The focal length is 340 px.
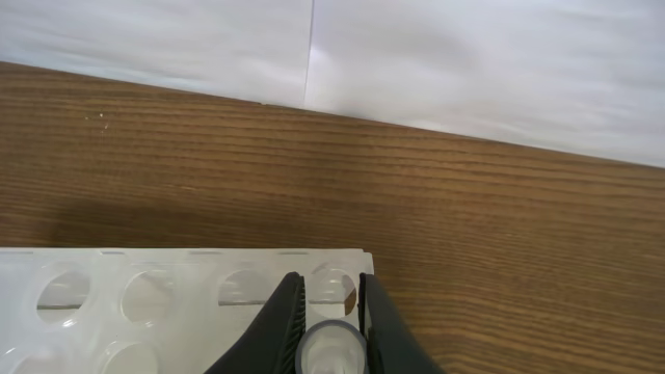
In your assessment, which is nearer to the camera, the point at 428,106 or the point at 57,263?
the point at 57,263

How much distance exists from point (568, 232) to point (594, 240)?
0.065 ft

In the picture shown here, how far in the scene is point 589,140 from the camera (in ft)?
0.897

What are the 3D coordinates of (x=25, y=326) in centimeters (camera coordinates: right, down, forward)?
(-9.7, 4.3, 10.6)

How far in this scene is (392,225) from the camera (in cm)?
23.4

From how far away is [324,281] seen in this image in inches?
4.93

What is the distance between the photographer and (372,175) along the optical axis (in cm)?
25.3

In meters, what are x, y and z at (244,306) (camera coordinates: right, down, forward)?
(-0.032, 0.042, 0.122)

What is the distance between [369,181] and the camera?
0.819ft

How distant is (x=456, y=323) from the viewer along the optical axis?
0.679ft

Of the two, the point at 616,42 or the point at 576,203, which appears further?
the point at 576,203

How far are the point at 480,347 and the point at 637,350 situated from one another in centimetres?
10.3

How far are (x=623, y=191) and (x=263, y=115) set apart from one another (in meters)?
0.299

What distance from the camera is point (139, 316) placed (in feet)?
0.375

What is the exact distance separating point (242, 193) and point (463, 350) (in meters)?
0.171

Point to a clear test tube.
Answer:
[333,351]

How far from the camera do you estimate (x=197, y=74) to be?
0.258 meters

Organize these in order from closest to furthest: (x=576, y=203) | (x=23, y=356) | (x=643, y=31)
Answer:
(x=23, y=356)
(x=643, y=31)
(x=576, y=203)
